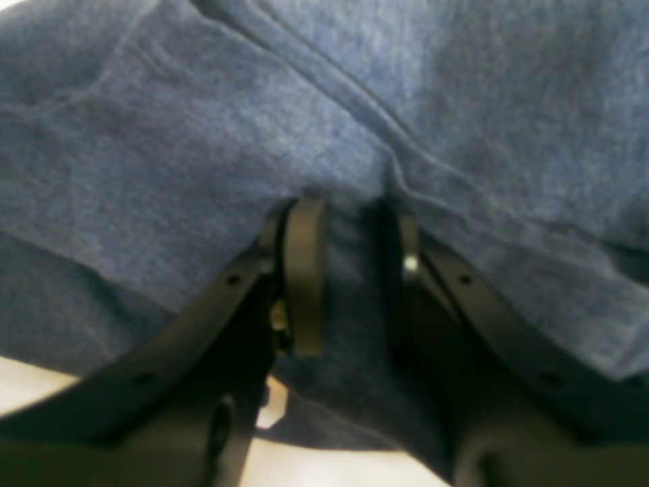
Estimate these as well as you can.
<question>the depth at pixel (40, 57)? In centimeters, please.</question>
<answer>about 12 cm</answer>
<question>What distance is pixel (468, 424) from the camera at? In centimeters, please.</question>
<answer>about 7 cm</answer>
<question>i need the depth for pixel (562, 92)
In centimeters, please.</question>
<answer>about 10 cm</answer>
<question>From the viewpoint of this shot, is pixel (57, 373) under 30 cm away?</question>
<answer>yes</answer>
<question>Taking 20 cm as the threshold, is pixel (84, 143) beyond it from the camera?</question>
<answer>no</answer>
